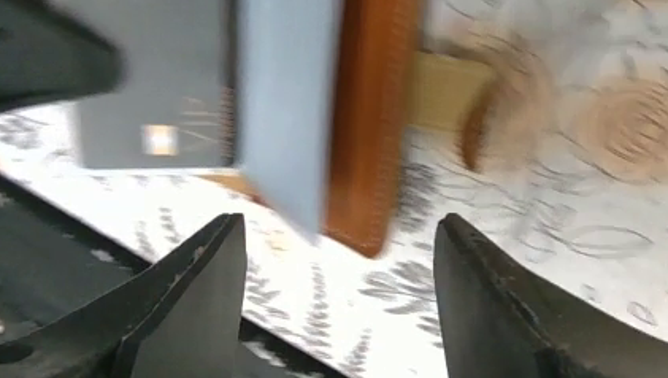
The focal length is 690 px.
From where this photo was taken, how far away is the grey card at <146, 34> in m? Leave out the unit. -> 0.219
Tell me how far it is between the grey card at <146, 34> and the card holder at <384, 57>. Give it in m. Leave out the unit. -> 0.081
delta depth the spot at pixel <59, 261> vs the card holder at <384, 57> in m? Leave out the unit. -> 0.135
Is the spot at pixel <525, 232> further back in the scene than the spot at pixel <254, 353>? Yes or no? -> No
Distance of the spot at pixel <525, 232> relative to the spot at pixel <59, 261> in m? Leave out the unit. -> 0.227
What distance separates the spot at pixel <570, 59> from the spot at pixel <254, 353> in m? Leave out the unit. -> 0.163
